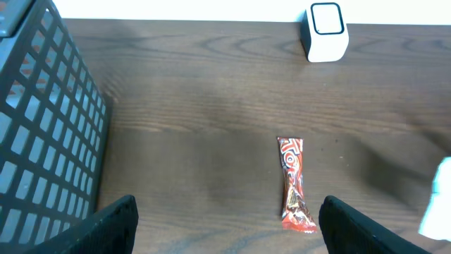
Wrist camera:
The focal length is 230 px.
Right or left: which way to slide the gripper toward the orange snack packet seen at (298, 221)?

Right, as far as I can tell.

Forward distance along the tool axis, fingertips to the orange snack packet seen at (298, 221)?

Looks like 0.182 metres.

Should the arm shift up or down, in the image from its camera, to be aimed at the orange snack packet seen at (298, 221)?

Down, as the camera sees it.

